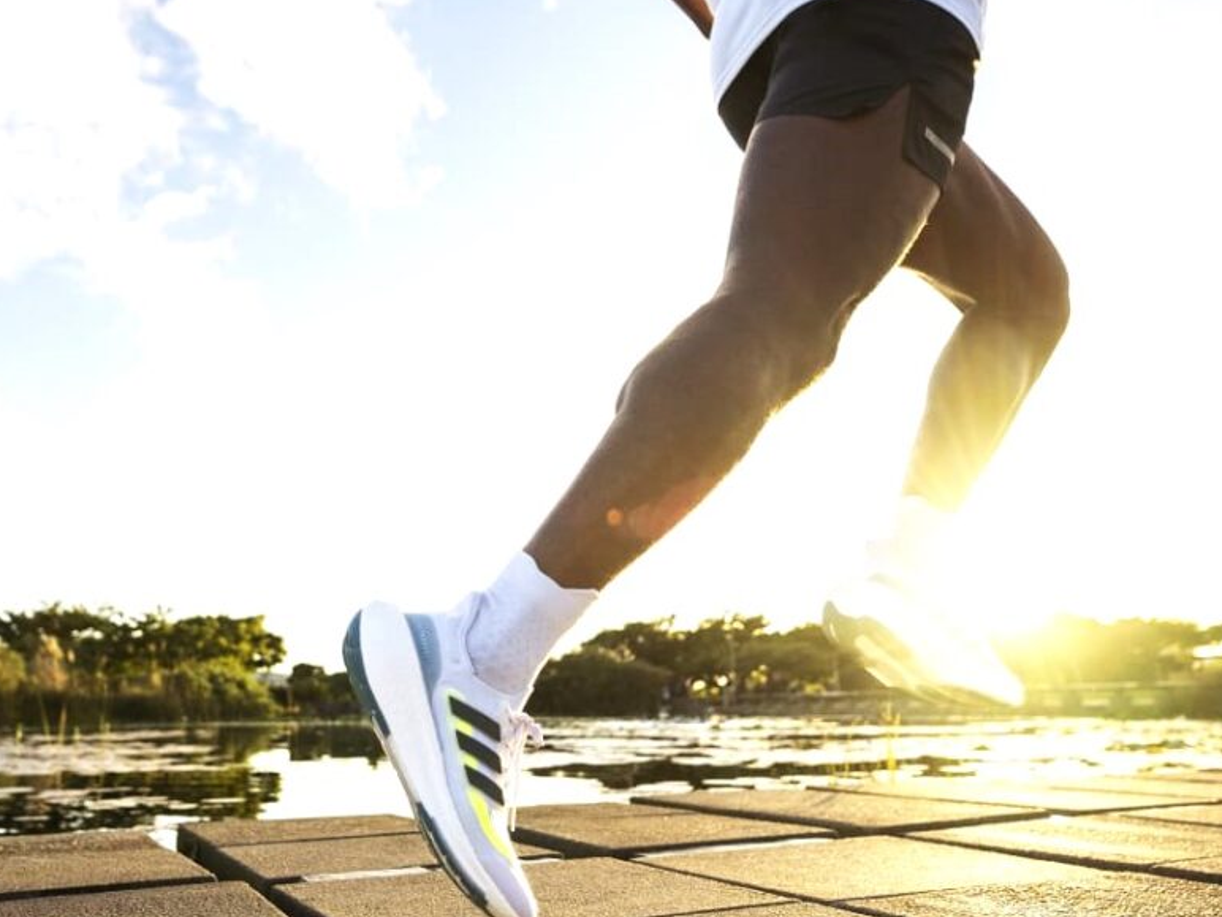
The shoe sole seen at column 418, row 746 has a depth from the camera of one hundred fifty-eight centimetres.
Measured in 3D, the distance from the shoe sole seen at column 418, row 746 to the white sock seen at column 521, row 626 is thirteen centimetres.
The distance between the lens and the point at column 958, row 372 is two hundred twelve centimetres.
